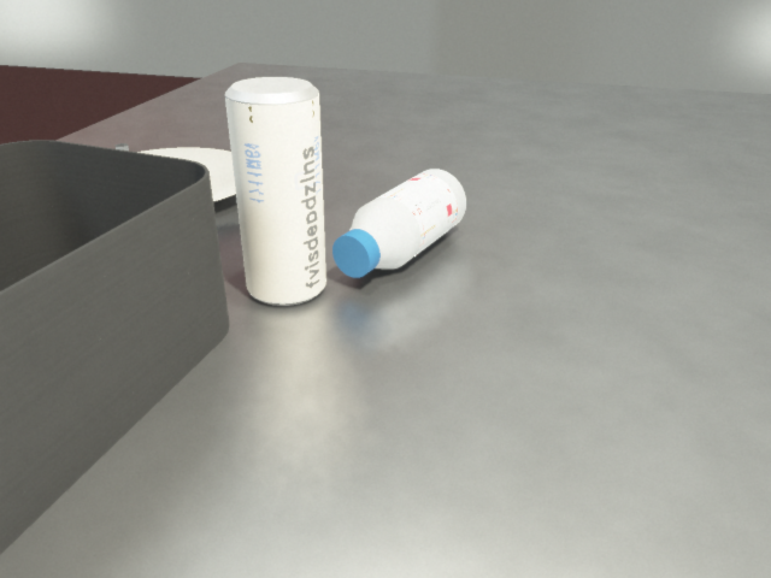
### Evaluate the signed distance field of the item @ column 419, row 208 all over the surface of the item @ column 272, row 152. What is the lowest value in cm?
0.5 centimeters

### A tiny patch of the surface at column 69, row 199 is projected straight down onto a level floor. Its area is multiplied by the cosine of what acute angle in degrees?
90°

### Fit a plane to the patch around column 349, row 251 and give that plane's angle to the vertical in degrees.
0°

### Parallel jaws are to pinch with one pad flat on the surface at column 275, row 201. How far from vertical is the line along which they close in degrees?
90°

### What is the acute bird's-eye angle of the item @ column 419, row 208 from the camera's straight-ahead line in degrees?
32°

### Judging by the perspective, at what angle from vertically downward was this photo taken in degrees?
60°

